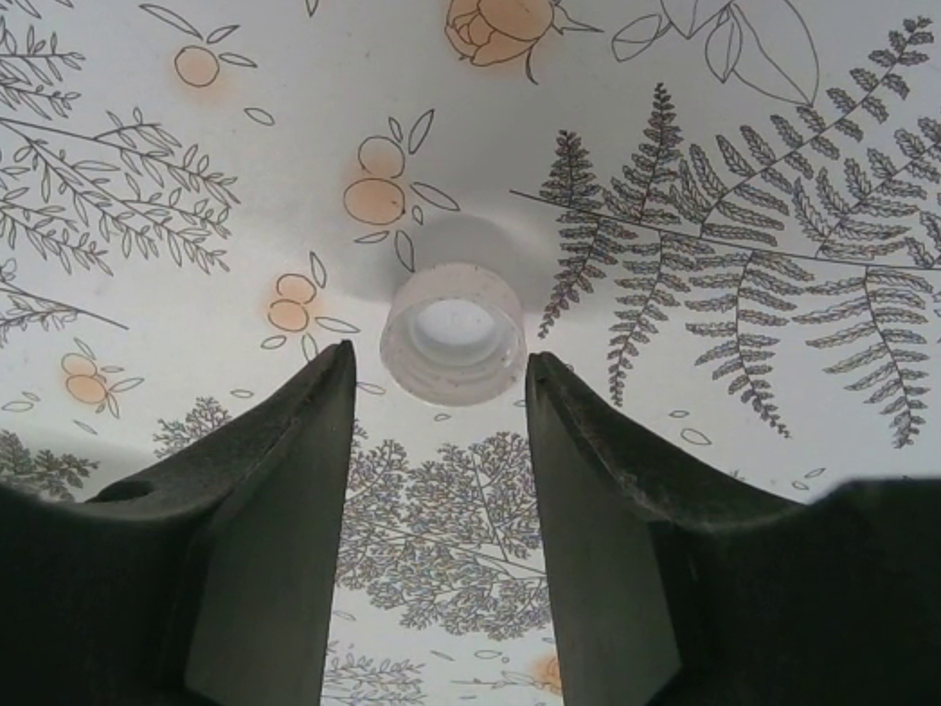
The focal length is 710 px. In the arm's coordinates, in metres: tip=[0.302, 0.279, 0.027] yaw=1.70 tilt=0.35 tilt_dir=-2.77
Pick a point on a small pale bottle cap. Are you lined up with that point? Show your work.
Small pale bottle cap: at (454, 328)
Going straight down, the gripper lands at: (440, 356)
Offset right in the picture ≈ 0.003 m
Offset up in the picture ≈ 0.005 m
Picture right, in the arm's axes = (cos(yaw), sin(yaw)) = (cos(1.70), sin(1.70)) = (-0.129, 0.992)
Picture up, in the arm's axes = (-sin(yaw), cos(yaw)) = (-0.992, -0.129)
Move = offset right × picture right + offset up × picture up = 0.003 × (-0.129, 0.992) + 0.005 × (-0.992, -0.129) = (-0.005, 0.002) m
New position = tip + move = (0.302, 0.279) + (-0.005, 0.002) = (0.297, 0.281) m
Length of the move = √((-0.005)² + 0.002²) = 0.005 m
Lined up (within 0.02 m)? 0.005 < 0.02, so yes
